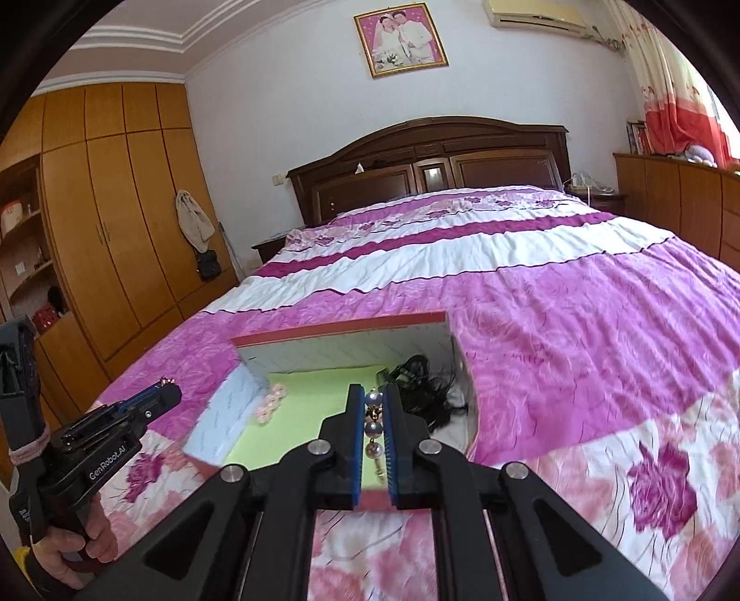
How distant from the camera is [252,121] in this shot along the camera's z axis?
67.99 inches

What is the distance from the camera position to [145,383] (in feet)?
1.425

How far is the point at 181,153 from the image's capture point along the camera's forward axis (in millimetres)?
1707

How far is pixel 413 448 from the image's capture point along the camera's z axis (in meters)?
0.076

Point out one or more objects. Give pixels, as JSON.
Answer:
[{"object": "pearl earring", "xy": [373, 428]}]

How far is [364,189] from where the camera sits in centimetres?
178.2

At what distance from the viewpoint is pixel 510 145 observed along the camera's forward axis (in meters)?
1.464

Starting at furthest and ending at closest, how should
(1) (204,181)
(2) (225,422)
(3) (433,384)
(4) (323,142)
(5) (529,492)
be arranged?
(1) (204,181) > (4) (323,142) > (2) (225,422) > (3) (433,384) > (5) (529,492)

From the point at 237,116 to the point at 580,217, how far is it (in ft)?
8.149

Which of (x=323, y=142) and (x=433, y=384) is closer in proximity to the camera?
(x=433, y=384)

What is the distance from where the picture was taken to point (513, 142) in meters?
1.447

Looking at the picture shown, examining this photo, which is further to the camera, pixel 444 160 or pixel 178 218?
pixel 178 218

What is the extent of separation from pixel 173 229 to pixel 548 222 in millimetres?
2384

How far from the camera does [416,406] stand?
0.243m

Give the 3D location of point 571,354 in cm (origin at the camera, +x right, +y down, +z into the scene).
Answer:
(21.9, 3.6, 25.3)

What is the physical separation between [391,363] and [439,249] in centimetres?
49.7

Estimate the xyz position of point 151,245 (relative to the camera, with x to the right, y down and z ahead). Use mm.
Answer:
(-1605, -555, 1561)

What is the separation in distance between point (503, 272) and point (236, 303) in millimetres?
682
